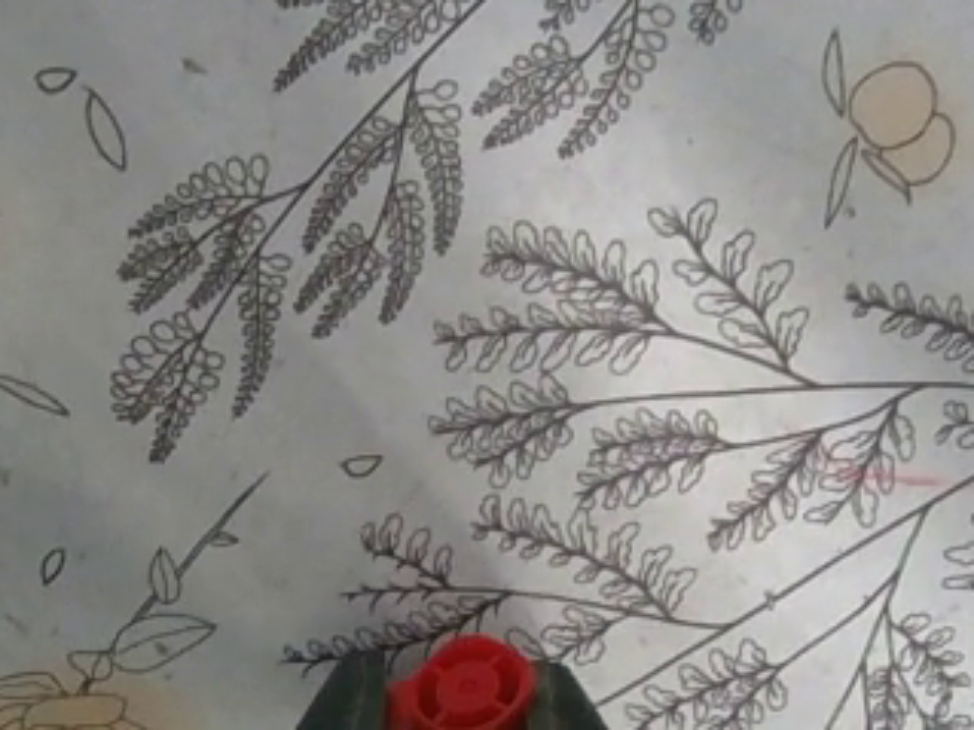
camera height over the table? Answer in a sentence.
The lens's height over the table is 14.1 cm.
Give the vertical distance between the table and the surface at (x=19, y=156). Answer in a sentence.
Relative to the table, the height of the surface at (x=19, y=156) is 0.0 cm.
